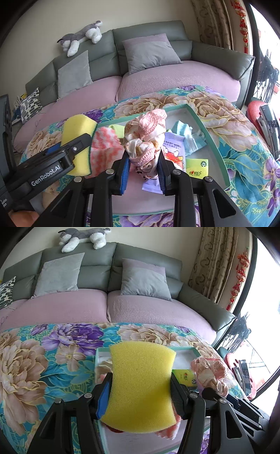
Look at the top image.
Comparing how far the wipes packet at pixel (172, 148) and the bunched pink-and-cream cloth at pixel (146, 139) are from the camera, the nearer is the bunched pink-and-cream cloth.
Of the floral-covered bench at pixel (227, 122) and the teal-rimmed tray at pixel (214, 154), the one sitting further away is the floral-covered bench.
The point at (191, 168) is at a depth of 15.4 cm.
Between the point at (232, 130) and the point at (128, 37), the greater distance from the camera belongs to the point at (128, 37).
